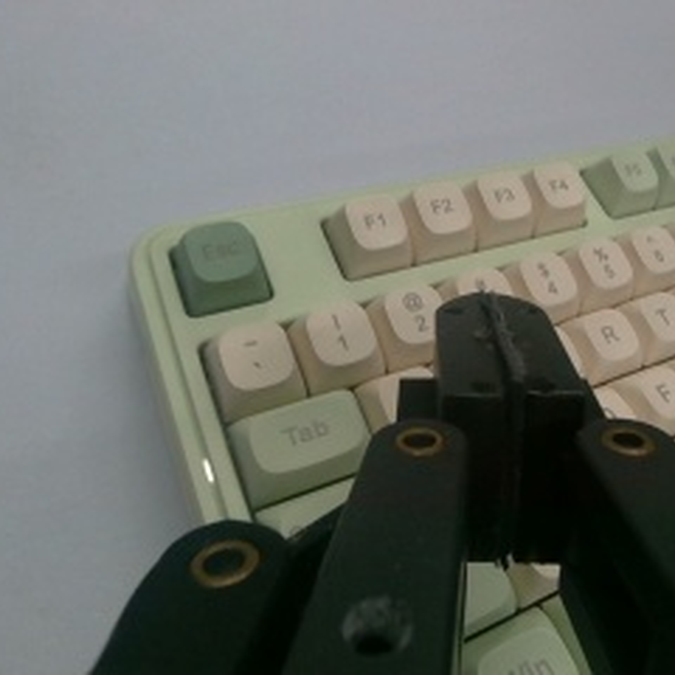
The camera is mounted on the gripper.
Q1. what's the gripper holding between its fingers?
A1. nothing, the fingers look closed

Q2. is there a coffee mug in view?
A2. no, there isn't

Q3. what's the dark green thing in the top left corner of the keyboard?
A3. the esc key

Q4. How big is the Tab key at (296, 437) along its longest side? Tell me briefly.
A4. Estimated 2.6 centimetres.

